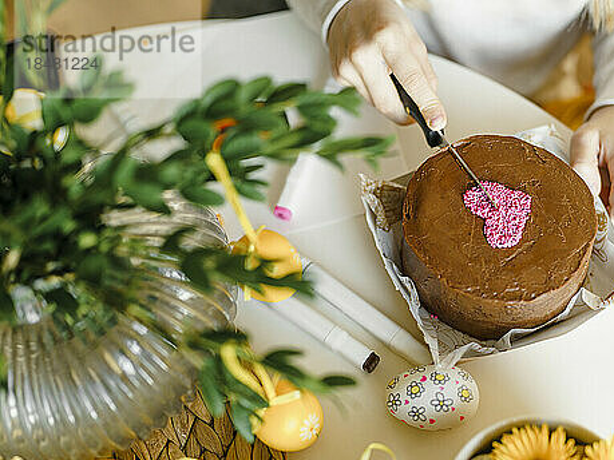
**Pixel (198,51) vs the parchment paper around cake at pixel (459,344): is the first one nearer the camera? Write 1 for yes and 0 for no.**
0

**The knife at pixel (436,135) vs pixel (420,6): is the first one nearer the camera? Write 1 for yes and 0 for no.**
1

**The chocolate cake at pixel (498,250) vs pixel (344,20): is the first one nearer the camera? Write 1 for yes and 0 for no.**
1

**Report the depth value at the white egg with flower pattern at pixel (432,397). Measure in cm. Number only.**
62.1

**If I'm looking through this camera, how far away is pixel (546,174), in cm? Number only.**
65.3

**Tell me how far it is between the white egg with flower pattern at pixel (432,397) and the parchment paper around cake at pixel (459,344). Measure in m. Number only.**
0.052

